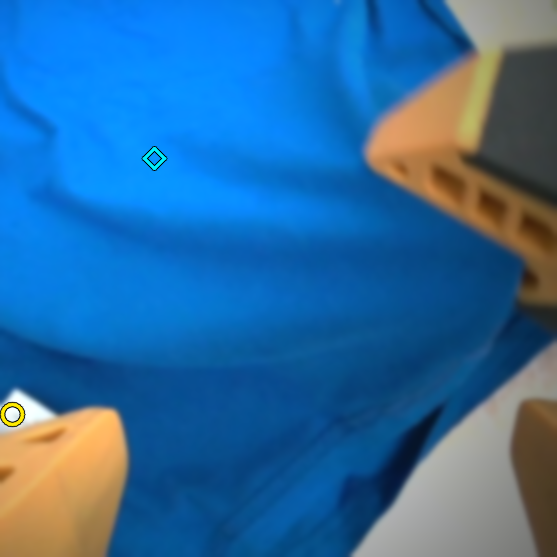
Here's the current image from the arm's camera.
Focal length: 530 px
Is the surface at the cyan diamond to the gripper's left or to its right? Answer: left
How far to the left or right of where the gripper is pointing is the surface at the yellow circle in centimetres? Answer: 12.5cm left
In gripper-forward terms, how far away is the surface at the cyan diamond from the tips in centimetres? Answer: roughly 20.2cm
